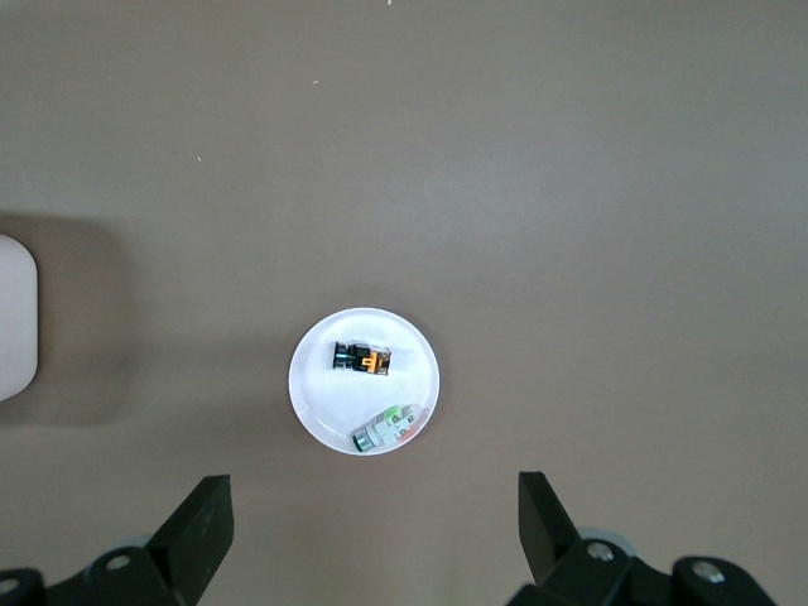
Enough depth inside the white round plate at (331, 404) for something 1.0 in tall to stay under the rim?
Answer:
no
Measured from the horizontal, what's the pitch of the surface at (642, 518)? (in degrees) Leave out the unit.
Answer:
0
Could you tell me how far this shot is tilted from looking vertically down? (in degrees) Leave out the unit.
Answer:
5
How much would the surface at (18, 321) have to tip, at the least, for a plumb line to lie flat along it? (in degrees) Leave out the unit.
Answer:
10
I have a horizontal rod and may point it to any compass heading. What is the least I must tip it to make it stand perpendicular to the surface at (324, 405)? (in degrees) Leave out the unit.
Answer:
87
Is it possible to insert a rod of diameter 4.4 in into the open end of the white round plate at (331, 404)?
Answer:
yes
